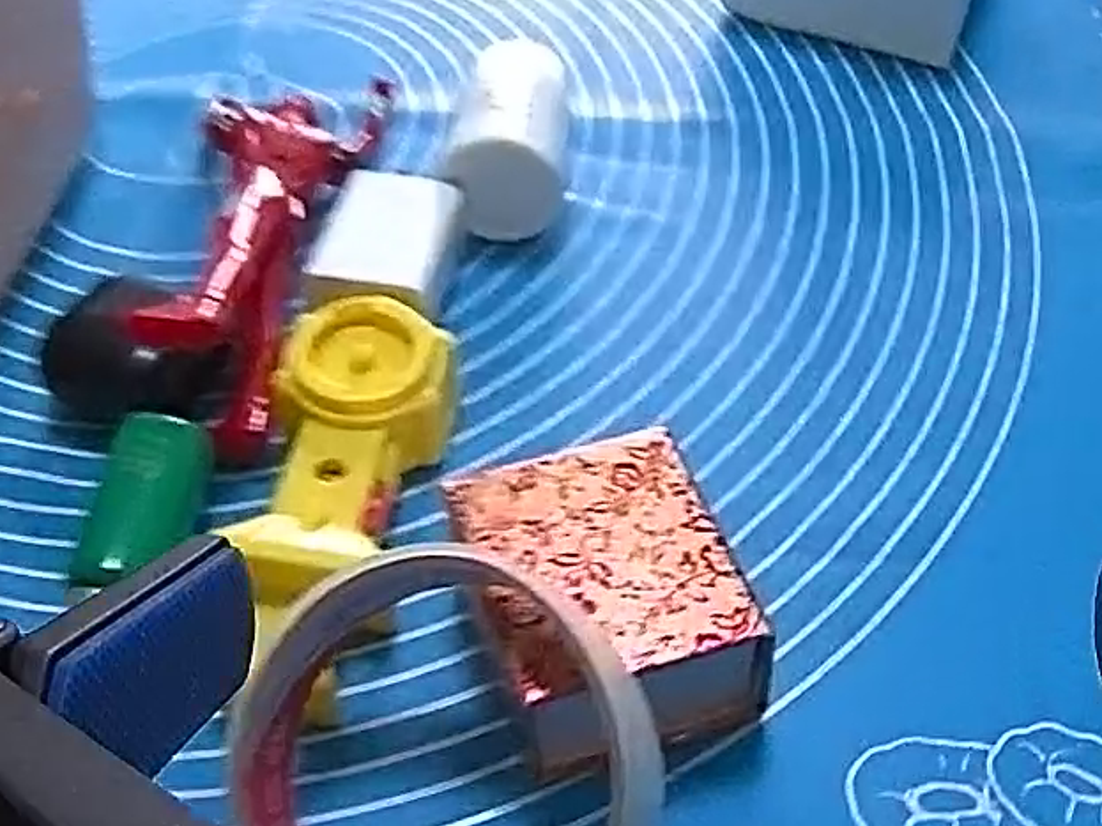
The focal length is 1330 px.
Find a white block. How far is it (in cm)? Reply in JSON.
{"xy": [379, 237], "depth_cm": 37.1}
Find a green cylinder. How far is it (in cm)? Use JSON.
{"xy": [140, 497], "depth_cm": 29.7}
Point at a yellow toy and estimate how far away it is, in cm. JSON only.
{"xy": [349, 423], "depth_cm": 32.1}
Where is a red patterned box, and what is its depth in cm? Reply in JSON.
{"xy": [605, 565], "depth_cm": 27.5}
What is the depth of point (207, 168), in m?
0.425
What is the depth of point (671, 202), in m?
0.432
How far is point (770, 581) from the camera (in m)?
0.322
